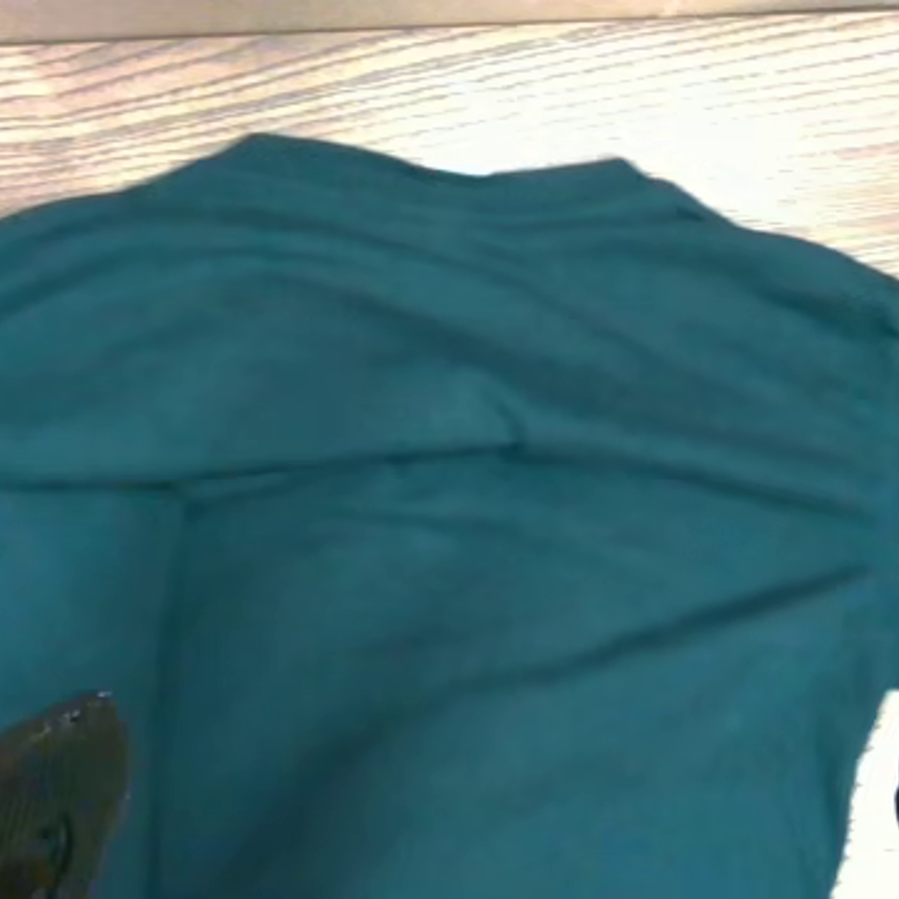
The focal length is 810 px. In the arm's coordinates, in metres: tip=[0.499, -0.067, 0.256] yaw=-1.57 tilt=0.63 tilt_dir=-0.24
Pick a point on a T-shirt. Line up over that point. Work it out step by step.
T-shirt: at (493, 483)
Spot straight below the gripper: (409, 622)
Error right in the picture ≈ 0.035 m
Error up in the picture ≈ 0.061 m
Picture right, in the arm's axes = (cos(yaw), sin(yaw)) = (cos(-1.57), sin(-1.57)) = (0.001, -1.000)
Picture up, in the arm's axes = (-sin(yaw), cos(yaw)) = (1.000, 0.001)
Move = error right × picture right + error up × picture up = 0.035 × (0.001, -1.000) + 0.061 × (1.000, 0.001) = (0.061, -0.035) m
New position = tip + move = (0.499, -0.067) + (0.061, -0.035) = (0.560, -0.102) m
Length of the move = √(0.061² + (-0.035)²) = 0.070 m
Lined up already (within 0.02 m)? 0.070 ≥ 0.02, so no
